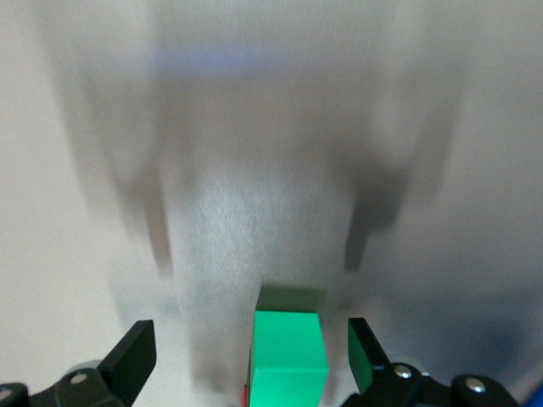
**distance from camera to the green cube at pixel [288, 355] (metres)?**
0.153 m

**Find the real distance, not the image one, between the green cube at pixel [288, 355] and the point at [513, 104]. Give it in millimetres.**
145 mm

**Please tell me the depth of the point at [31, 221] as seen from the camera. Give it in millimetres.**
152 mm

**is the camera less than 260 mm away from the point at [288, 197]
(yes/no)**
yes

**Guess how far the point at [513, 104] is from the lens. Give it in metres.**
0.133 m

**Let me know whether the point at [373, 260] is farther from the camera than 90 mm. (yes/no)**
yes

